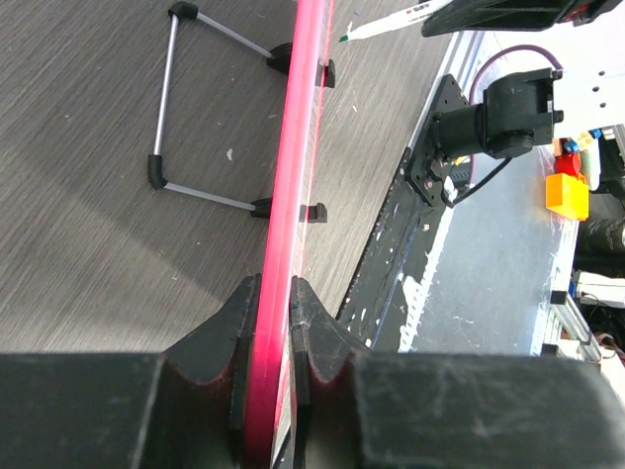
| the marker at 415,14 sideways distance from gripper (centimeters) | right 9.2 |
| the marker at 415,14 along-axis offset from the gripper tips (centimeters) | 20.4 |
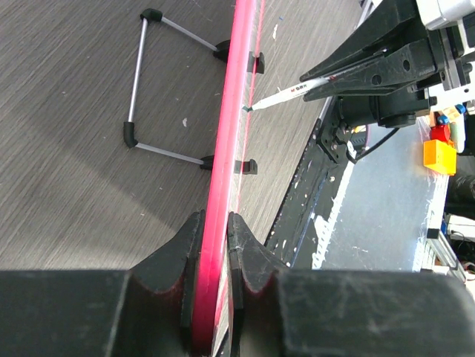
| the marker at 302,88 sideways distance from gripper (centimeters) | right 8.0 |
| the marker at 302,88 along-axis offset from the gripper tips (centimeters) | 17.1 |
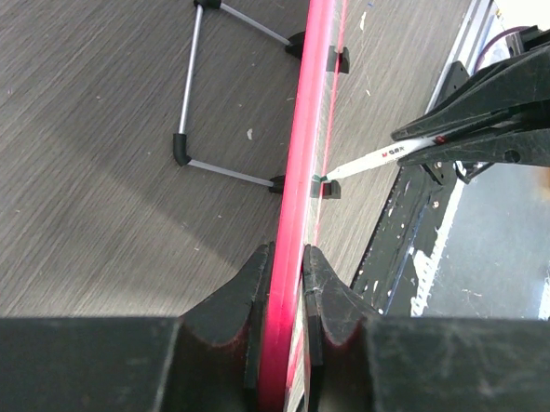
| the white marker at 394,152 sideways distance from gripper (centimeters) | right 7.0 |
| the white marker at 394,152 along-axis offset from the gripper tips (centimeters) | 11.4 |
